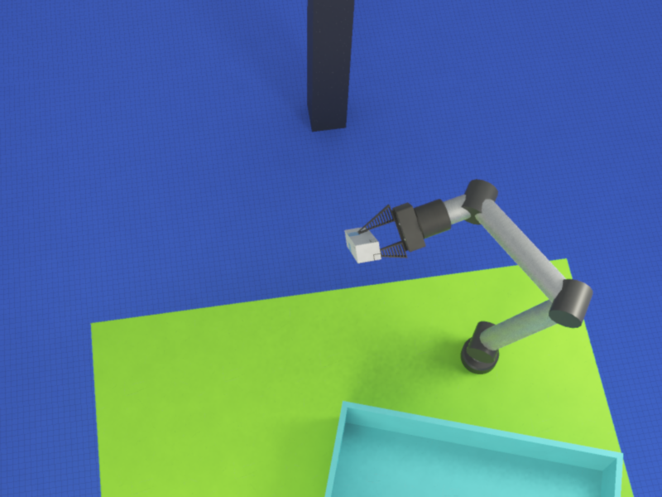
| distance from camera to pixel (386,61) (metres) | 3.53 |
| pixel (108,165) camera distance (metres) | 3.33 |
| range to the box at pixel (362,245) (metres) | 2.00 |
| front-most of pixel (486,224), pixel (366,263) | pixel (486,224) |
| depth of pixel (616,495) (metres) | 2.10 |
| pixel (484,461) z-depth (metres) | 2.24 |
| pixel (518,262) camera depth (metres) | 2.00 |
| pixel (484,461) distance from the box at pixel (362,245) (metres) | 0.60 |
